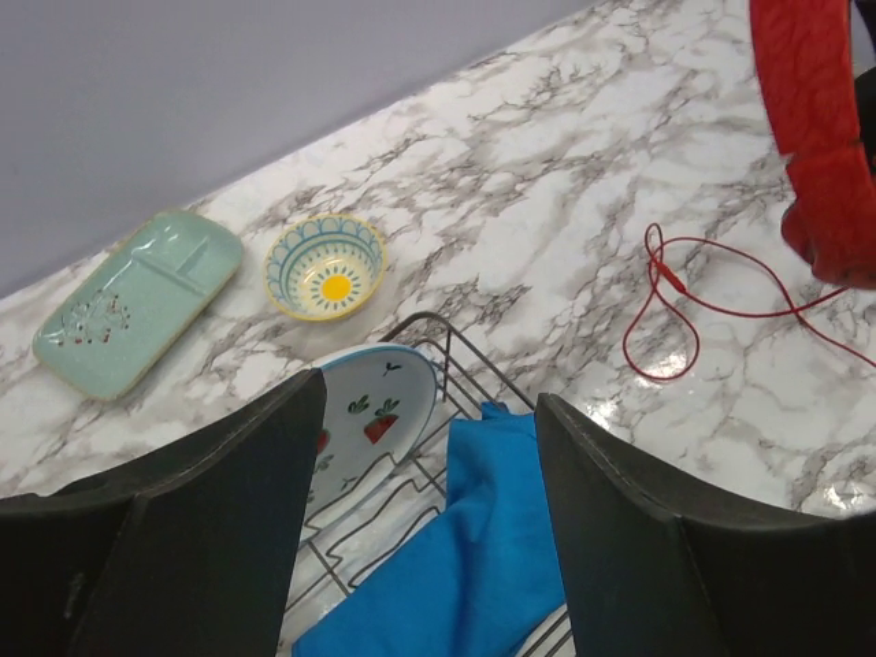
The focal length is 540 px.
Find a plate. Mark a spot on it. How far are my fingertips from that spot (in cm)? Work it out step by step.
Where the fingertips would meet: pixel (418, 402), depth ~ 14.9 cm
Plate: pixel (123, 318), depth ~ 56.5 cm
Forward = object depth - fingertip depth = 56.5 - 14.9 = 41.6 cm
Right of the fingertips ~ -33.1 cm
Down from the fingertips ~ -3.7 cm
Distance = sqrt(forward**2 + right**2 + down**2) = sqrt(41.6**2 + (-33.1)**2 + (-3.7)**2) = 53.3 cm
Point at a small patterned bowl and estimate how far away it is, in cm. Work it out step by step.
Position in the image: (326, 263)
Opposite edges: (281, 310), (367, 224)
Size in pixels = sqrt((367 - 281)**2 + (310 - 224)**2) = 122 px
Real size ~ 12.3 cm
Distance from the camera = focal length * real size / size in pixels = 540 * 12.3 / 122 = 54.4 cm
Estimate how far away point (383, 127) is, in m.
0.684
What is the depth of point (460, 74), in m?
0.722
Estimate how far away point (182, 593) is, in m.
0.085
